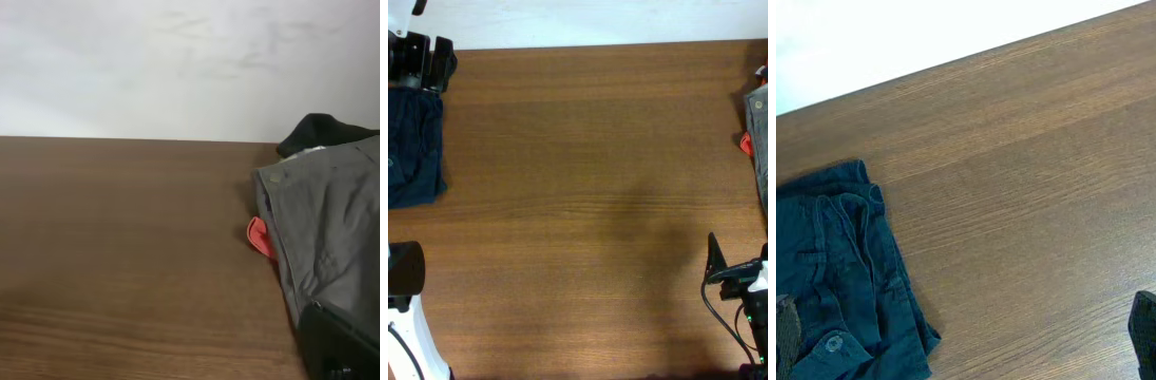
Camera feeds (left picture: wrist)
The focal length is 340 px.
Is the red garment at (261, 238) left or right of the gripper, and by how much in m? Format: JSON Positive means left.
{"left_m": -0.128}
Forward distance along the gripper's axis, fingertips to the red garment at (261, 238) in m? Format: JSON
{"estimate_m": 0.243}
